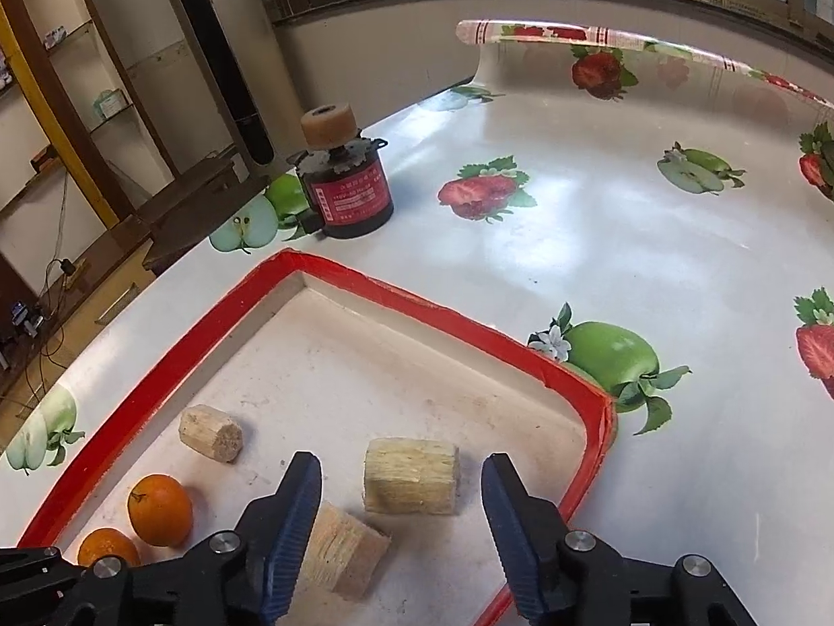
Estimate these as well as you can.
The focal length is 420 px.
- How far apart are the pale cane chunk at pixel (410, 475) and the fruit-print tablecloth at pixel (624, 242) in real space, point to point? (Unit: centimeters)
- Around 19 centimeters.
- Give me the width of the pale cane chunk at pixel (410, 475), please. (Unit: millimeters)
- Maybe 35 millimeters.
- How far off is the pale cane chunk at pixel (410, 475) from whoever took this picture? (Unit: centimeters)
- Roughly 14 centimeters from the viewpoint.
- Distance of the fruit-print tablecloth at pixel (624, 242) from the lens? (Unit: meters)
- Maybe 0.22 meters.
